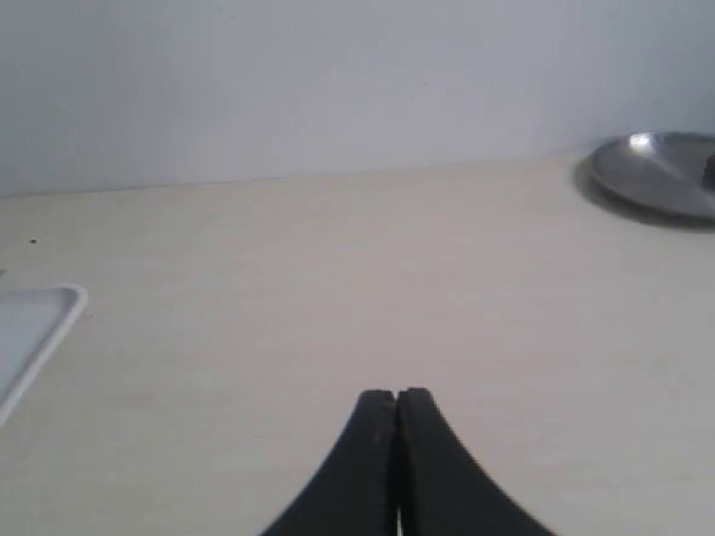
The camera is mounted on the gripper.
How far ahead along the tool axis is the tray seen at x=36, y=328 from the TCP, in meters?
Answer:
around 0.306 m
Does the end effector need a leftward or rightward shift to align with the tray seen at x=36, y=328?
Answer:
left
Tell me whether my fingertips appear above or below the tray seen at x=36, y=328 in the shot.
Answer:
below
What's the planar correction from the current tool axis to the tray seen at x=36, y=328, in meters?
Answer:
0.257 m left; 0.125 m down
